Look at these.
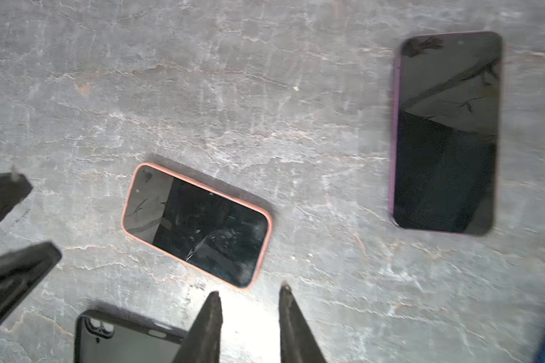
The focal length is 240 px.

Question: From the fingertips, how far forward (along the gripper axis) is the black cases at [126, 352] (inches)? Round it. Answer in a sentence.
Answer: For the fingertips to be even with the black cases at [126, 352], the arm must advance 3 inches.

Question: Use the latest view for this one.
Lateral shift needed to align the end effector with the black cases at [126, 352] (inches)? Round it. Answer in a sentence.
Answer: The off-center distance of the black cases at [126, 352] from the gripper centerline is 5 inches left.

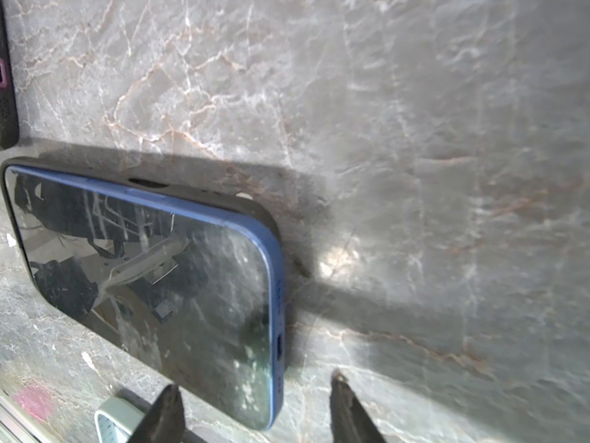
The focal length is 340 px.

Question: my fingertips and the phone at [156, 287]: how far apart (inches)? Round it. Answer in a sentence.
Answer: The distance from the fingertips to the phone at [156, 287] is 2 inches.

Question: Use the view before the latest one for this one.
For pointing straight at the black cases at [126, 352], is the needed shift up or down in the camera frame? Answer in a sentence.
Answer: Judging by the wrist camera, the tool tip reaches alignment with the black cases at [126, 352] by moving down.

